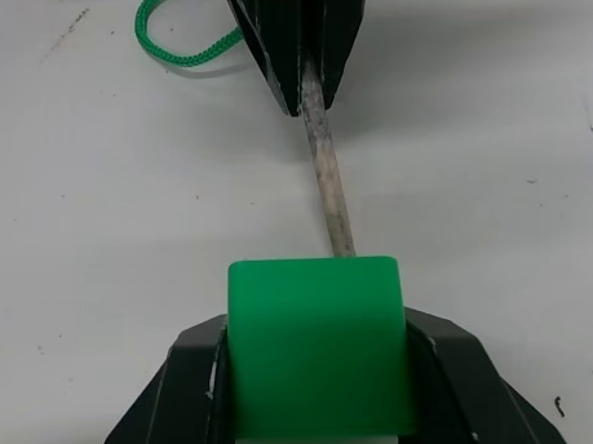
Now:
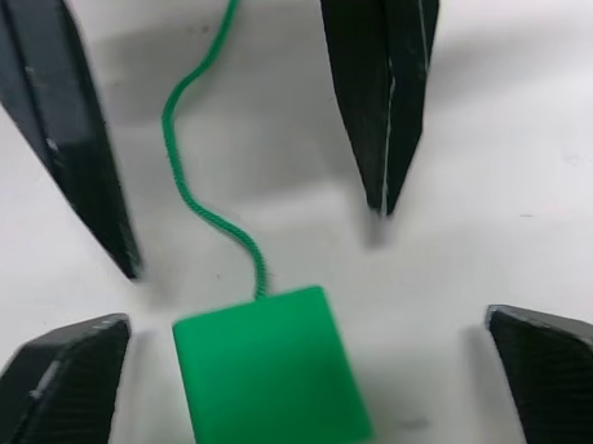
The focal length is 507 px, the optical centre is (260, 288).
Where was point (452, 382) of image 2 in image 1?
hidden
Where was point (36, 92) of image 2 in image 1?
moved
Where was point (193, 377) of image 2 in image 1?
moved
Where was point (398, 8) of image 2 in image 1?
out of view
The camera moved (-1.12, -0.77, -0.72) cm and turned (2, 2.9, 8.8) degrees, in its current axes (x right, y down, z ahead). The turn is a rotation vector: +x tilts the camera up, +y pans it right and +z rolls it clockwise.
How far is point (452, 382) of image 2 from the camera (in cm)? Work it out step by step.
Match in image 1: hidden, so can't triangulate
Depth by eye ≈ 10.8 cm
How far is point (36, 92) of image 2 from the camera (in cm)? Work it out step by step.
Match in image 1: it moved, so can't triangulate
Depth by eye ≈ 8.0 cm
